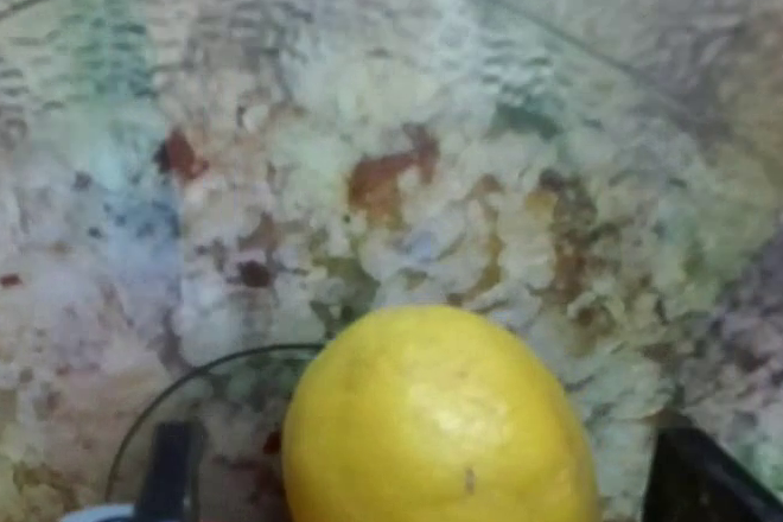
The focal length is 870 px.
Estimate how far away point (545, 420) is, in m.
0.156
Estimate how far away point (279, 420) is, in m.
0.195
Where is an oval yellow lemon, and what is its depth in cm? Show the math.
Location: (438, 472)
Edge pixels: (282, 485), (593, 466)
Apparent span = sqrt((593 - 282)**2 + (485 - 466)**2) = 312 px
Physical span ~ 5.8 cm
Depth = focal length * physical span / apparent span = 870 * 5.8 / 312 = 16.2 cm
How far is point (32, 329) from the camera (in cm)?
18.8
